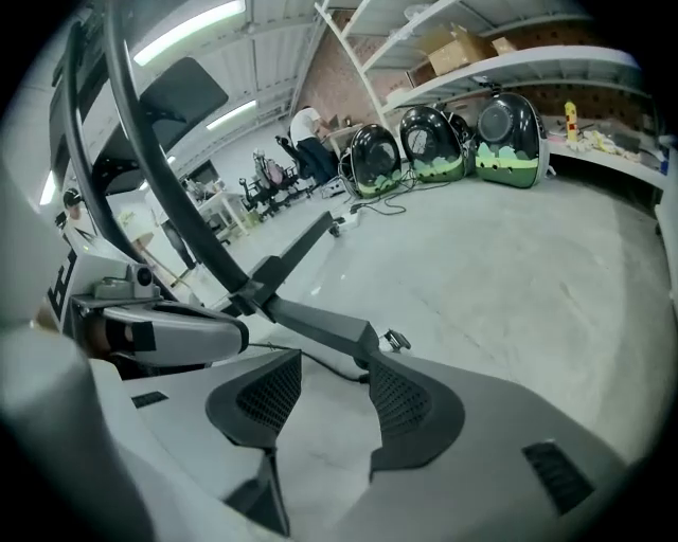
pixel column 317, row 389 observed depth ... 22.2 centimeters
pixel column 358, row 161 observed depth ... 77.0 centimeters
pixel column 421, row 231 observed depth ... 44.7 centimeters
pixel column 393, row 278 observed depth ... 34.3 centimeters
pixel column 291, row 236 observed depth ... 98.9 centimeters
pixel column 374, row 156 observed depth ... 72.4 centimeters
